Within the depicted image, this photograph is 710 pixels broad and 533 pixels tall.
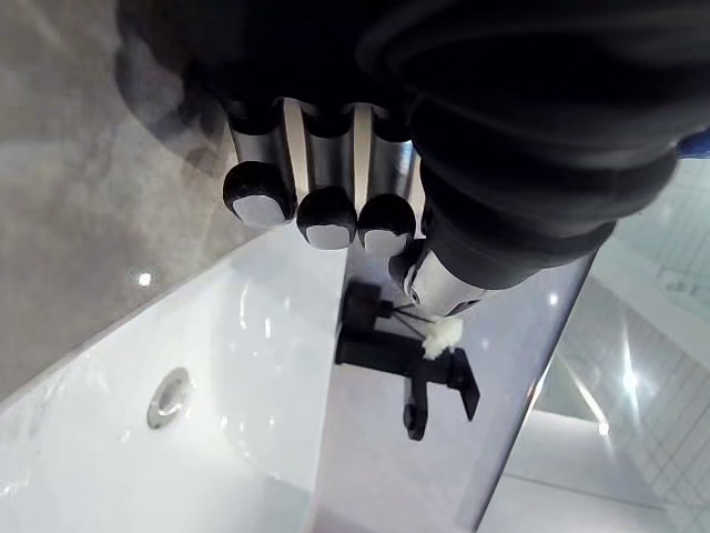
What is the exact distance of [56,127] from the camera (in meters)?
0.08

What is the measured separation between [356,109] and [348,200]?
0.099 feet

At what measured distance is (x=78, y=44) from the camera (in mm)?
75

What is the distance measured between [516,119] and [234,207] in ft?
0.28

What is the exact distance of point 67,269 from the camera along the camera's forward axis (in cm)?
9.7

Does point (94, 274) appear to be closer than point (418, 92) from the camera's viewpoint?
No

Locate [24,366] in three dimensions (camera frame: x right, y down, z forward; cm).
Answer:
(-10.0, 2.6, 9.7)

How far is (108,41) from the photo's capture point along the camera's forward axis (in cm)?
8.0

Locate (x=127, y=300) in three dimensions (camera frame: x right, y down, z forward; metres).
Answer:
(-0.089, 0.009, 0.126)

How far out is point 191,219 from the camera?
136mm

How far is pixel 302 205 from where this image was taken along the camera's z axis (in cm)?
11.6

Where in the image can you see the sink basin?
(90, 468)

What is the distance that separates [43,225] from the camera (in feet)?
0.27

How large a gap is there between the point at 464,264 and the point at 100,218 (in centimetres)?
10.5

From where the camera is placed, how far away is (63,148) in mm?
80

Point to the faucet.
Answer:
[399, 360]

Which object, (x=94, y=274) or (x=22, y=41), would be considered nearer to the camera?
(x=22, y=41)

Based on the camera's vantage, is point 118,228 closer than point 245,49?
No

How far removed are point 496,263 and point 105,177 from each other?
0.355 feet
